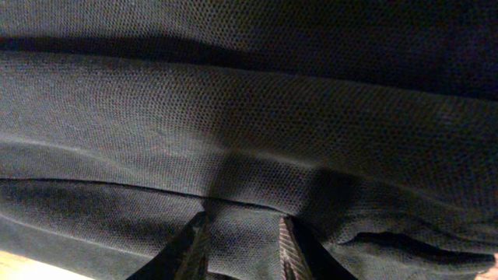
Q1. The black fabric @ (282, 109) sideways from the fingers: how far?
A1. right by 0.4 in

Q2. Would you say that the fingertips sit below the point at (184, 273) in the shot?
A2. no

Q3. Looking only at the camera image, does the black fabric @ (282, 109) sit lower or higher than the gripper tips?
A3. higher

